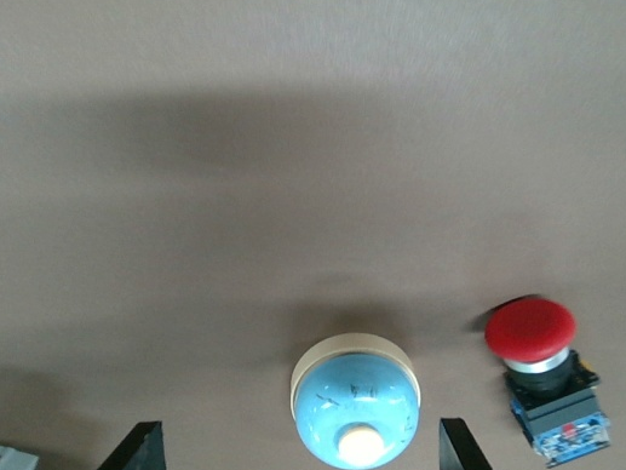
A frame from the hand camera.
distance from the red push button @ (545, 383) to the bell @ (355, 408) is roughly 85mm
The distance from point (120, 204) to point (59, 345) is 81mm.
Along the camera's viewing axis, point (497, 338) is 203mm out.
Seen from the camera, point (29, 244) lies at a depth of 211mm.
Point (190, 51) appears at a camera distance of 185mm.
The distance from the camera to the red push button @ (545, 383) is 200mm.
